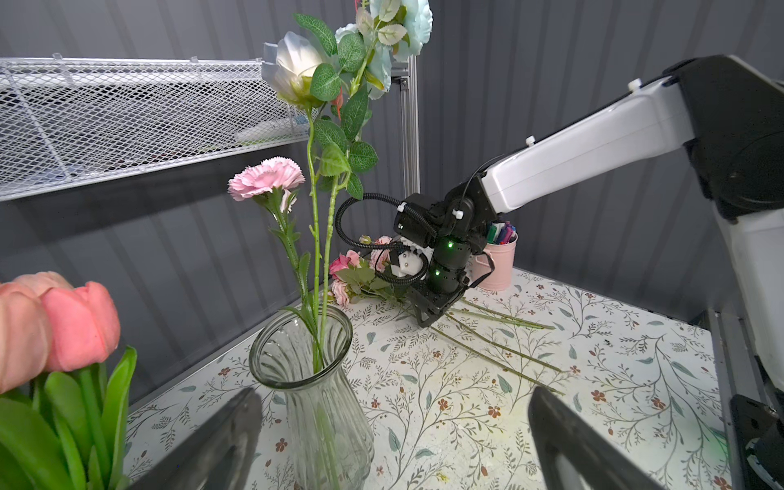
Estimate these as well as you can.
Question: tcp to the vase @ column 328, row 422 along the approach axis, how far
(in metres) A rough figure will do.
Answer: 0.11

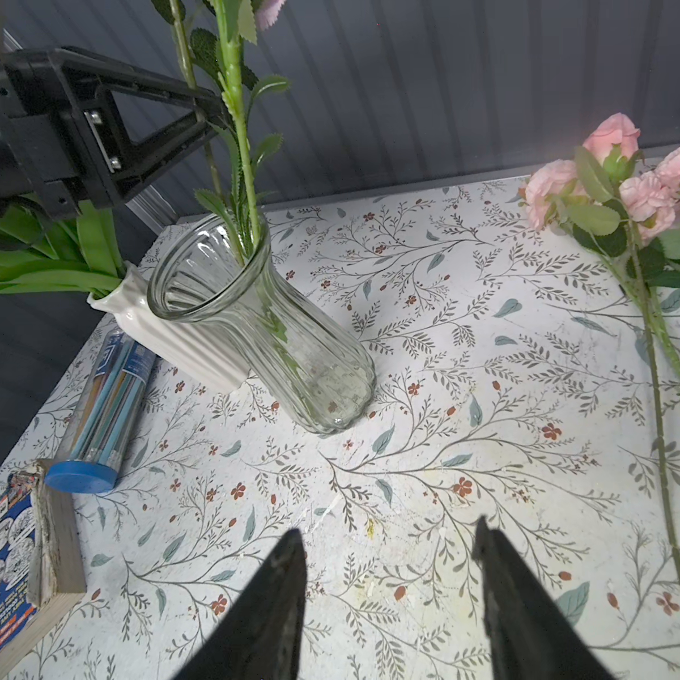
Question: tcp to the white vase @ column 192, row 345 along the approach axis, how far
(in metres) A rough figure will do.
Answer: 0.31

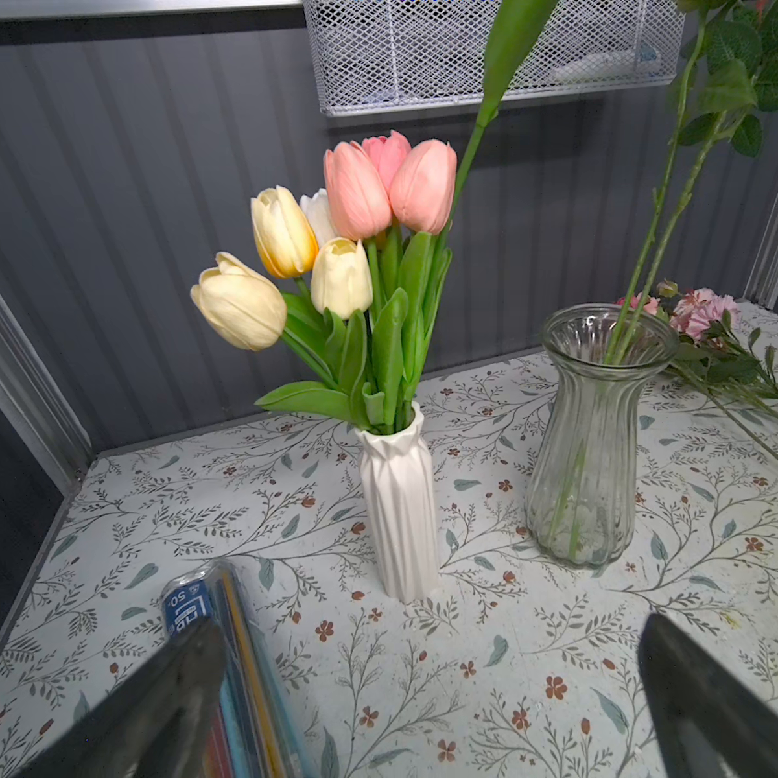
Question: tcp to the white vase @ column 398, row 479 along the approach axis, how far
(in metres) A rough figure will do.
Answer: 0.19

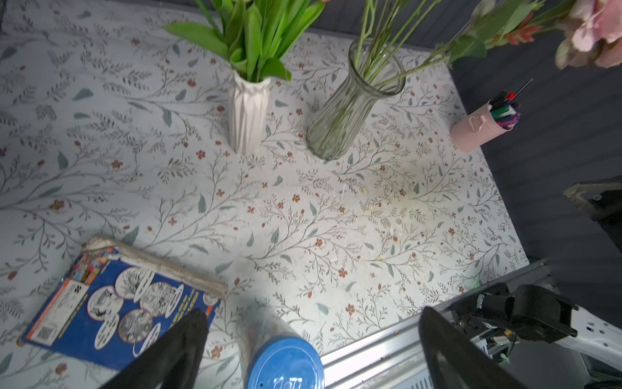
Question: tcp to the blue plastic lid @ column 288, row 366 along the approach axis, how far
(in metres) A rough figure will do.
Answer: 0.04

